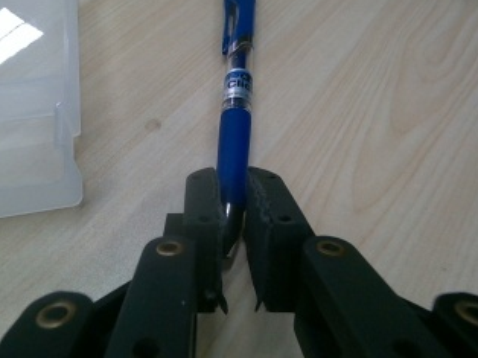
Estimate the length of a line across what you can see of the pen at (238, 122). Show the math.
True size ≈ 1.0 cm
Opposite edges: (221, 122), (250, 123)
Apparent size = √((250 - 221)² + (123 - 122)²) = 29 px
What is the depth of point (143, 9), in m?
0.165
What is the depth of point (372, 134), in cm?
13.7
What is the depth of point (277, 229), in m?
0.073
